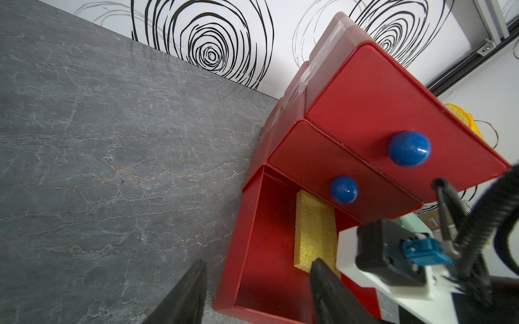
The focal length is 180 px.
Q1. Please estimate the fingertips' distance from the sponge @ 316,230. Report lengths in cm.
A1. around 22.4 centimeters

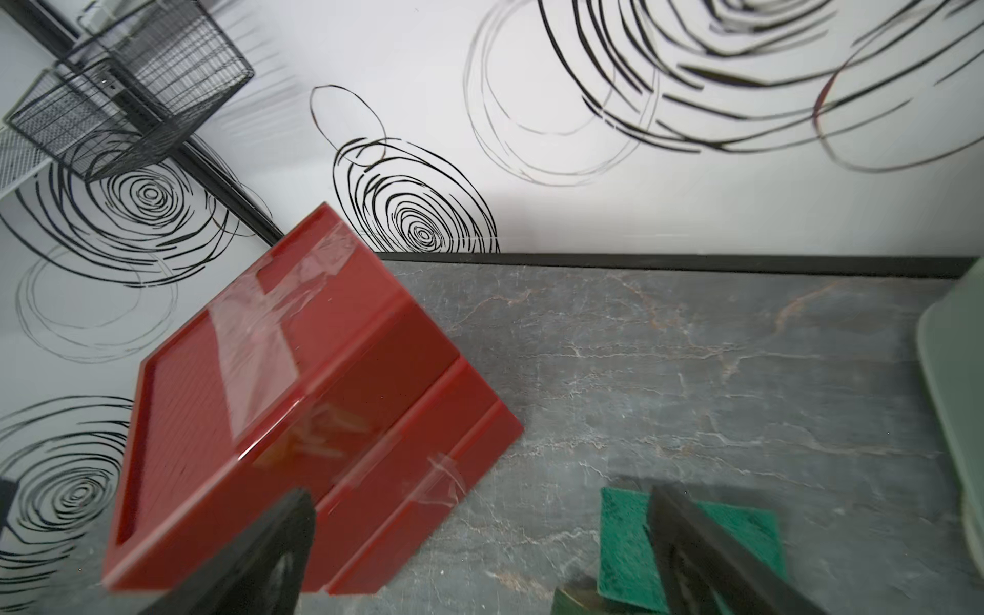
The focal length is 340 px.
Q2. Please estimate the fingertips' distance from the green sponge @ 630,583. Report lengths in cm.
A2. around 23.0 centimeters

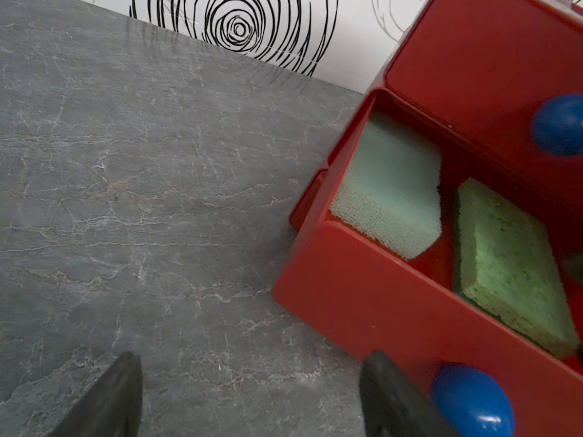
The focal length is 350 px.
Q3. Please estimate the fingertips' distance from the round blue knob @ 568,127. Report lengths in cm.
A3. around 19.3 centimeters

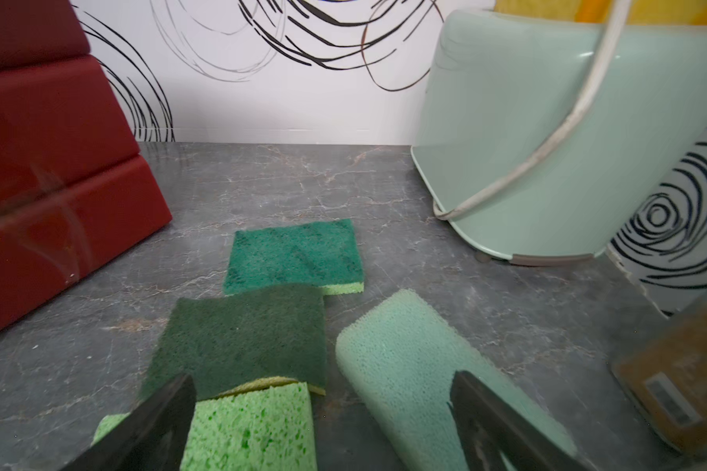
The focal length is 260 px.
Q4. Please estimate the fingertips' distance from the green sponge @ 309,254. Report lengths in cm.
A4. around 14.6 centimeters

